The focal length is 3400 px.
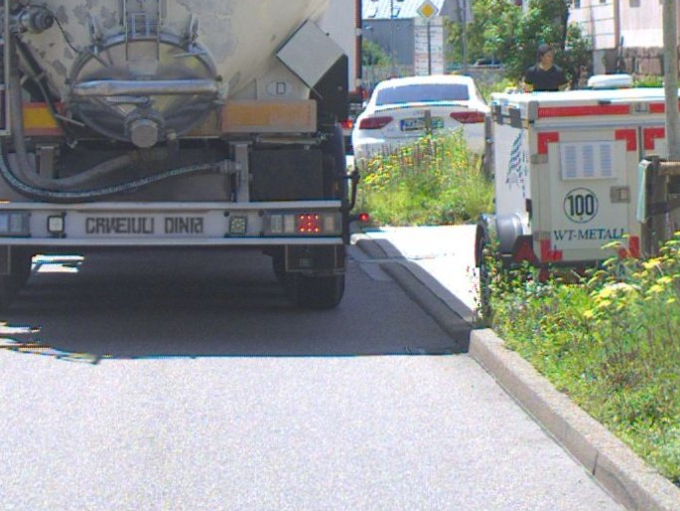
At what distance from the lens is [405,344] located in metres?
19.4

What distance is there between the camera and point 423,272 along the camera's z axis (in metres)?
25.6

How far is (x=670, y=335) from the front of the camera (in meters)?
15.7

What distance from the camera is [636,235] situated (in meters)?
19.5

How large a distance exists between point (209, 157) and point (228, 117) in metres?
0.47

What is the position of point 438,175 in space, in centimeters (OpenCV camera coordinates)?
(98, -79, 3369)

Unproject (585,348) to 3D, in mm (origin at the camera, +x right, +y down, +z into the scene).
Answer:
(1169, 437, 16296)

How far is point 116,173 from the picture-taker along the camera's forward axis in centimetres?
1934

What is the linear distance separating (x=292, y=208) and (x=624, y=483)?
6533mm

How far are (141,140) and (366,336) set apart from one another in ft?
5.74

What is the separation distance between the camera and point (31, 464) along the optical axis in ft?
44.7

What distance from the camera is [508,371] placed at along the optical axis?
17.6 m

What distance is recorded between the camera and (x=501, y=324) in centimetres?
2003

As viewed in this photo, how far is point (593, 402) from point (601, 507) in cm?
256

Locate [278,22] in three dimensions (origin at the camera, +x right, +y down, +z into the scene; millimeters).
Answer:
(-350, -1319, 19349)

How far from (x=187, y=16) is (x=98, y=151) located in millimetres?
1117

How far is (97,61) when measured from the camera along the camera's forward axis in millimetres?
19270
